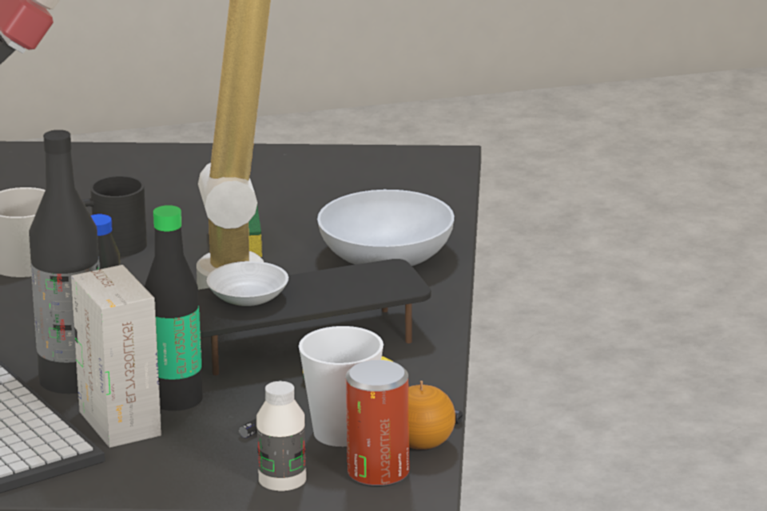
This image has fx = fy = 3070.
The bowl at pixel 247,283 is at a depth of 356 centimeters.
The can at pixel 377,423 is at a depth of 322 centimeters.
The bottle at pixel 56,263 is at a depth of 339 centimeters.
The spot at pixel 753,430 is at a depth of 493 centimeters.
